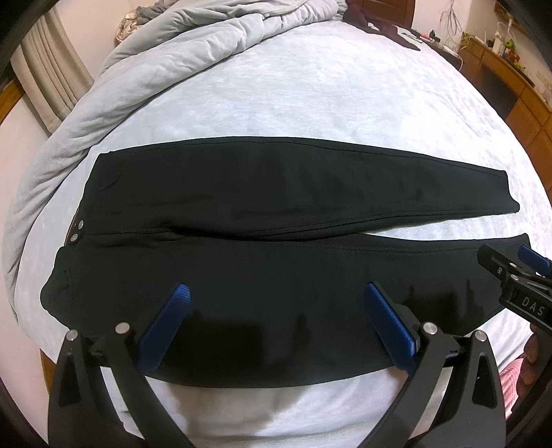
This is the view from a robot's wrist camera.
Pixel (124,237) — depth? Roughly 237 mm from the viewpoint.
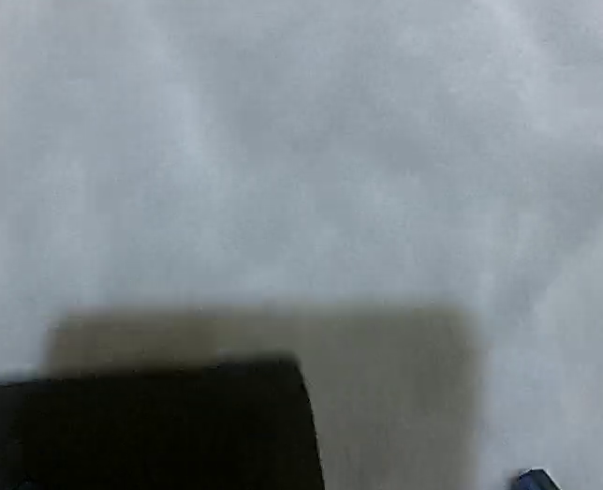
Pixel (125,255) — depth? Roughly 145 mm from the viewpoint.
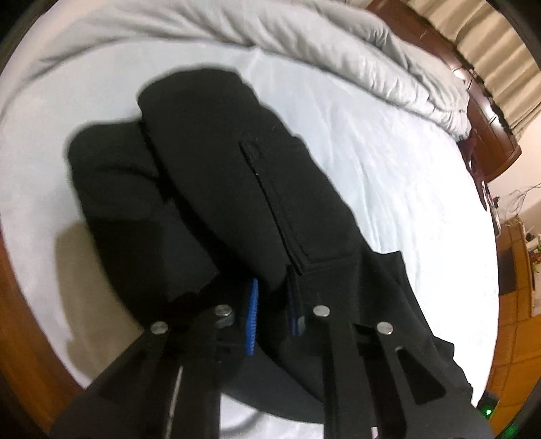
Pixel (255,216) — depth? Roughly 127 mm from the viewpoint.
